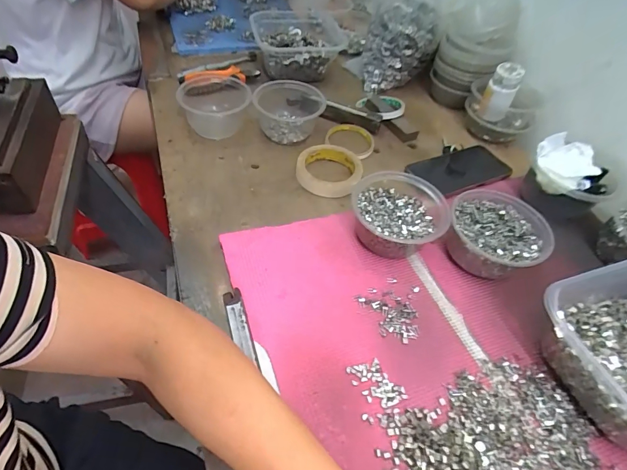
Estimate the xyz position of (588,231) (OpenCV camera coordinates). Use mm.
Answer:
(374, -5, 551)

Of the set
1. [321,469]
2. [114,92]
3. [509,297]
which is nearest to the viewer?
[321,469]

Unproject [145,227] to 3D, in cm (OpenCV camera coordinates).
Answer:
(-41.0, -1.8, 88.5)

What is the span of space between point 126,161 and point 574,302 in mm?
1117

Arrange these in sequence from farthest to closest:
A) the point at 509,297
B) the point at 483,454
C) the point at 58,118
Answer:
the point at 58,118, the point at 509,297, the point at 483,454

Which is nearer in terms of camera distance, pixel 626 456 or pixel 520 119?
pixel 626 456

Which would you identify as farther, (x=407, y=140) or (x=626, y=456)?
(x=407, y=140)

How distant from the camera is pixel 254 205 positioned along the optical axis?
1.739 feet

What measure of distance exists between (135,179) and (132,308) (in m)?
0.980

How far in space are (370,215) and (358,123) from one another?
260 mm

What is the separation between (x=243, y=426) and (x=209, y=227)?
28.9cm

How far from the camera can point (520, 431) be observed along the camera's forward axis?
0.366 meters

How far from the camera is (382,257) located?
0.478 metres

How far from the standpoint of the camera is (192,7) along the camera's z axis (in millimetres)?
897

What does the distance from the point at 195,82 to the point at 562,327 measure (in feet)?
2.119

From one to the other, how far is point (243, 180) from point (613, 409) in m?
0.478

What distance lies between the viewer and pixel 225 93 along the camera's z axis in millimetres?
667

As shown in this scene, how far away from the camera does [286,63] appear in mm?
708

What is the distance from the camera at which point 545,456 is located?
1.168ft

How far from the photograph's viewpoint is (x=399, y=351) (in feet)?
1.331

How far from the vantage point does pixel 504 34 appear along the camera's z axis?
66.1 centimetres

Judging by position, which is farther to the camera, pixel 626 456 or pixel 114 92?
pixel 114 92

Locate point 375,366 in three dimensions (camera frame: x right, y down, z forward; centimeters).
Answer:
(6.1, 13.3, 38.8)
